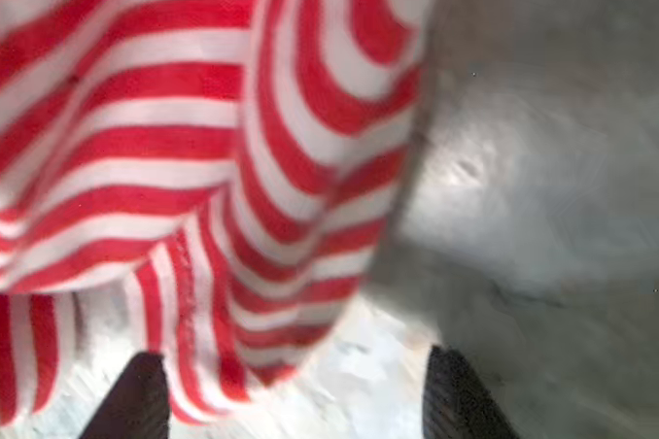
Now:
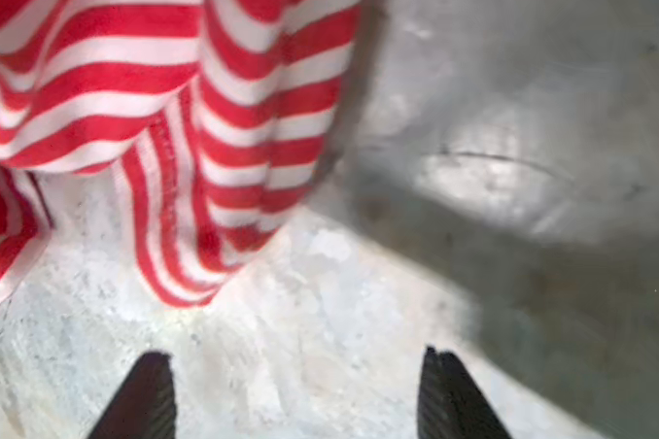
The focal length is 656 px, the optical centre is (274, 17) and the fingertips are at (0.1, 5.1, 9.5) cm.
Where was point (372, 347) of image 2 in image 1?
out of view
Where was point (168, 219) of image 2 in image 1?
[184, 335]
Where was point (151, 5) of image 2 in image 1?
[170, 125]
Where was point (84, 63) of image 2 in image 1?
[90, 186]
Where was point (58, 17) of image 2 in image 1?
[60, 145]
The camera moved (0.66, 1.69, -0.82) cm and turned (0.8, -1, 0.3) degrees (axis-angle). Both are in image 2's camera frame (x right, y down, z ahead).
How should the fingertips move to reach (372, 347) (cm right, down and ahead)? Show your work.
Match in image 1: out of view, so can't triangulate
Estimated depth ≈ 11.0 cm
Right of the camera ≈ 1.6 cm
Down from the camera ≈ 5.2 cm
From the fingertips = (right, down, depth) - fingertips = (1.6, 5.2, 11.0) - (0.1, 5.1, 9.5) = (1.5, 0.1, 1.5) cm
Between the fingers? maybe
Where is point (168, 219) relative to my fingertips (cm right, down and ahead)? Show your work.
Match in image 1: (184, 335)
Lens distortion: small
Corrected for the turn = (184, 335) rotated by (-0.8, 1, -0.3) degrees = (197, 346)
Shift in y = 346 - 219 = 127 px
Pixels from centre = 346 - 17 = 329 px
Depth = (focal length * move down - pixels from centre * move ahead) / shift = (656 * 1.69 - 329 * (-0.82)) / 127 = (1108.64 - (-269.78)) / 127 = 1378.42 / 127 = 10.9 cm
Right of the camera ≈ -1.8 cm
Down from the camera ≈ 3.1 cm
From the fingertips = (right, down, depth) - fingertips = (-1.8, 3.1, 10.9) - (0.1, 5.1, 9.5) = (-1.9, -2.0, 1.4) cm
Between the fingers? no
